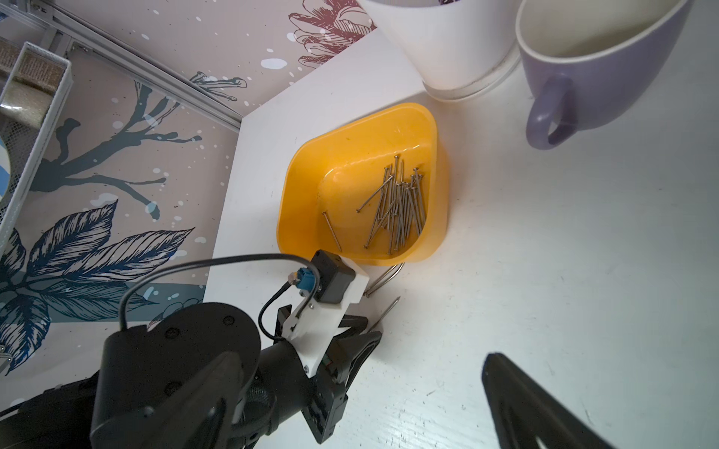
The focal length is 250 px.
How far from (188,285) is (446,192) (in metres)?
0.695

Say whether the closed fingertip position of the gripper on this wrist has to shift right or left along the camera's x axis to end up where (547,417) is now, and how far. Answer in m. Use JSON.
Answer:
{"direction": "right", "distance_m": 0.048}

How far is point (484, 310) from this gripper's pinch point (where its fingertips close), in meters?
0.187

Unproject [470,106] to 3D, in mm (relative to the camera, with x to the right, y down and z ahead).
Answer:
(128, -125, 294)

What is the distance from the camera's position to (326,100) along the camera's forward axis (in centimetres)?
48.0

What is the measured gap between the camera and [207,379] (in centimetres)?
7.8

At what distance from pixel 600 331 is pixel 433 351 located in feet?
0.442

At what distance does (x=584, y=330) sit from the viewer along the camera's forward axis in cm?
19.4

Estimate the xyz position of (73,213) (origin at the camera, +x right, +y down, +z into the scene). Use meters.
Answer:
(-0.590, -0.016, 0.518)

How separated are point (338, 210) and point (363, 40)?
29.6 centimetres

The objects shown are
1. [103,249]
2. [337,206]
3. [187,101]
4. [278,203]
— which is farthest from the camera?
[187,101]

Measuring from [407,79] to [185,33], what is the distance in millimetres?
487

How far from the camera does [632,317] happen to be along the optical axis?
0.590ft

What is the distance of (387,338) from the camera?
0.293 m

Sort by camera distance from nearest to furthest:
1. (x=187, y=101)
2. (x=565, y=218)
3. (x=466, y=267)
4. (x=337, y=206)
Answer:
1. (x=565, y=218)
2. (x=466, y=267)
3. (x=337, y=206)
4. (x=187, y=101)

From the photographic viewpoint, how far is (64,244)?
0.508 m

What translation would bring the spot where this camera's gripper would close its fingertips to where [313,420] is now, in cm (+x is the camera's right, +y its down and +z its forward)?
(-4.1, 11.0, 12.3)

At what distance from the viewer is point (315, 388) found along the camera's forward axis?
0.211m

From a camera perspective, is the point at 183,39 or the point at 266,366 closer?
the point at 266,366

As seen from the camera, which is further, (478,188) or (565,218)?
(478,188)

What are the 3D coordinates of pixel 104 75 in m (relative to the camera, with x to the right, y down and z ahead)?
(-0.562, -0.301, 0.553)

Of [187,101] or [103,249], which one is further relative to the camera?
[187,101]

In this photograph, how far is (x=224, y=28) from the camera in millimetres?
500

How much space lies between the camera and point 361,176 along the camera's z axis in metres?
0.374

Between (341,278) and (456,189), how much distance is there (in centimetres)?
16.4

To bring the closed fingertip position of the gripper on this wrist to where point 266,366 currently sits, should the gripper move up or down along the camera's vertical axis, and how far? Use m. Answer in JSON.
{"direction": "down", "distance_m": 0.051}

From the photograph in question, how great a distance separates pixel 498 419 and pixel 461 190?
0.736 ft
